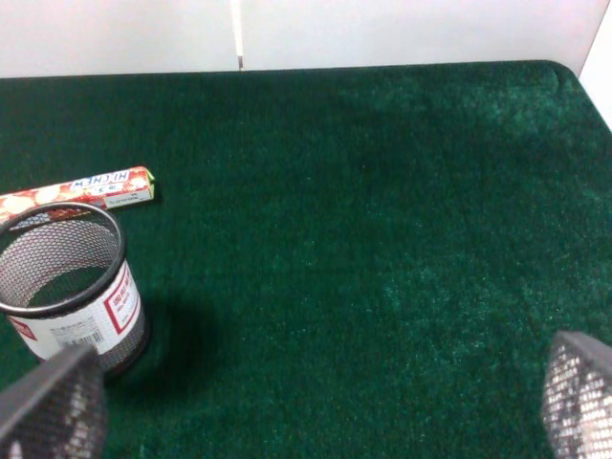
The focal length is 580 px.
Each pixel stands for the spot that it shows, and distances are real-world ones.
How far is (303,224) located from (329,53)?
26.6 centimetres

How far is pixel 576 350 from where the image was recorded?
0.104 meters

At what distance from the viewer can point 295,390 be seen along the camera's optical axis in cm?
40.4

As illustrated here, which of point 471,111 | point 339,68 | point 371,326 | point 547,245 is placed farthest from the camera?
point 339,68

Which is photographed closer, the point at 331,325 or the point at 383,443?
the point at 383,443

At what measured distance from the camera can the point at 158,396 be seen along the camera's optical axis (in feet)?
1.315

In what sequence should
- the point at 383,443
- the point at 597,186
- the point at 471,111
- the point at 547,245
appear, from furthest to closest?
the point at 471,111, the point at 597,186, the point at 547,245, the point at 383,443

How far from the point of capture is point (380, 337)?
1.421ft

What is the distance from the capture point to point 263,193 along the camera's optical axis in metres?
0.532

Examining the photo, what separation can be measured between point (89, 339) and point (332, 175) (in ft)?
0.880

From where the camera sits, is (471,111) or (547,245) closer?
(547,245)

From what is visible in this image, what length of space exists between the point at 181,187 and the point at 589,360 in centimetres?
47.0

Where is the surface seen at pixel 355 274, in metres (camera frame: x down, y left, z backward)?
(0.036, -0.038, -0.471)

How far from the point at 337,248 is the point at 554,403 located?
379 mm

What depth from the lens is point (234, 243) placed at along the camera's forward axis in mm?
492

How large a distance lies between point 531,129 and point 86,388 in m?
0.575

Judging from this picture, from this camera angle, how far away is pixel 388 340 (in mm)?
431

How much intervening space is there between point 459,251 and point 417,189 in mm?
78

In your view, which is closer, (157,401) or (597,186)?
(157,401)

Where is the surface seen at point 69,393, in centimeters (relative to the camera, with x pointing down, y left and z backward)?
(2.7, 4.0, -9.8)

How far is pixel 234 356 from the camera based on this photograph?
42.2cm

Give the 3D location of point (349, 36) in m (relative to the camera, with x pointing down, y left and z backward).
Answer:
(-0.221, -0.047, -0.669)

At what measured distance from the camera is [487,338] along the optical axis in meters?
0.434
